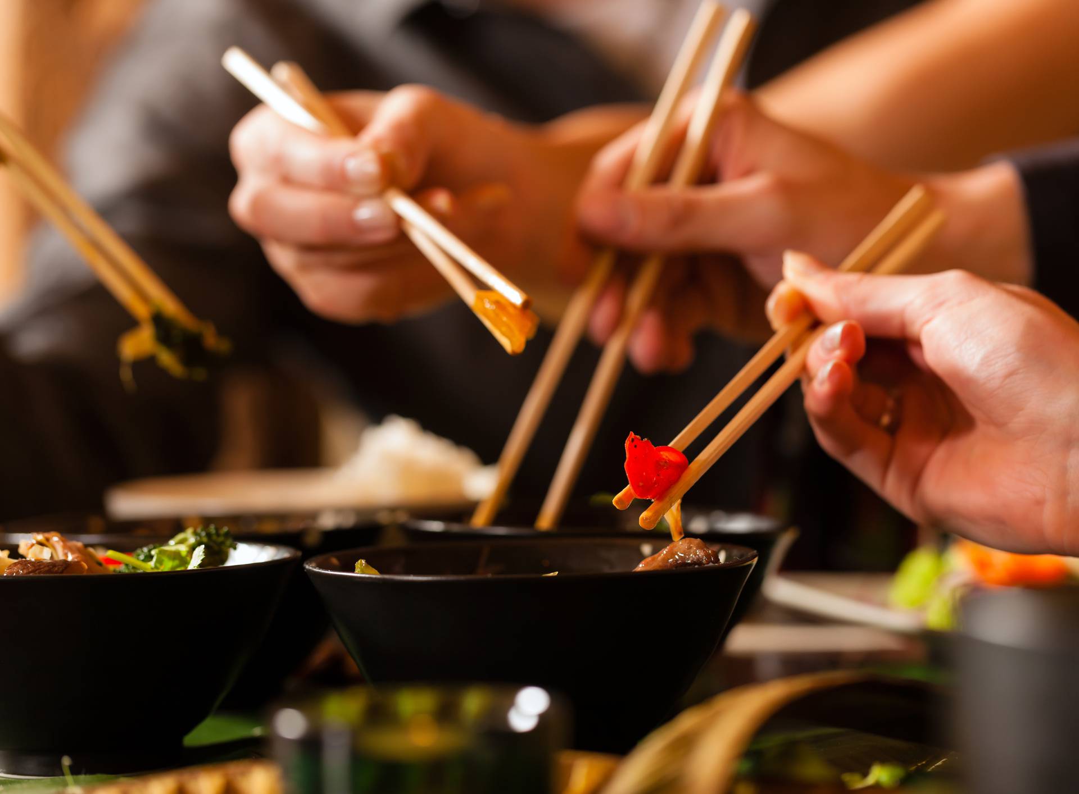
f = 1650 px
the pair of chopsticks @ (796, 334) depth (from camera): 57.1 cm
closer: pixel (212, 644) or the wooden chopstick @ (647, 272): pixel (212, 644)
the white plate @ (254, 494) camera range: 87.8 cm
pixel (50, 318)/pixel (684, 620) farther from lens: pixel (50, 318)
